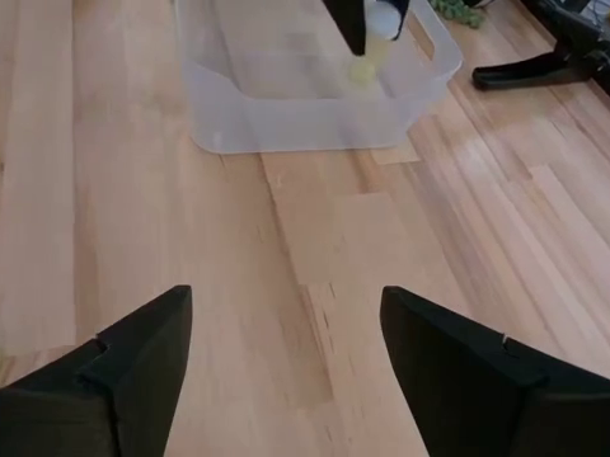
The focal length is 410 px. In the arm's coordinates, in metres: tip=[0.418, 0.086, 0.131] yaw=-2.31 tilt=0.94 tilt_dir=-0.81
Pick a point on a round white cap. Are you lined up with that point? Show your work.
Round white cap: pixel (384, 18)
Going straight down, the gripper lands at: (246, 404)
Gap right in the picture ≈ 0.080 m
Gap up in the picture ≈ 0.225 m
Picture right, in the arm's axes = (cos(yaw), sin(yaw)) = (cos(-2.31), sin(-2.31)) = (-0.674, -0.739)
Picture up, in the arm's axes = (-sin(yaw), cos(yaw)) = (0.739, -0.674)
Move = gap right × picture right + gap up × picture up = 0.080 × (-0.674, -0.739) + 0.225 × (0.739, -0.674) = (0.112, -0.211) m
Goal = tip + move = (0.418, 0.086) + (0.112, -0.211) = (0.530, -0.125) m
Length of the move = √(0.112² + (-0.211)²) = 0.239 m
Lined up (within 0.02 m)? 0.239 ≥ 0.02, so no
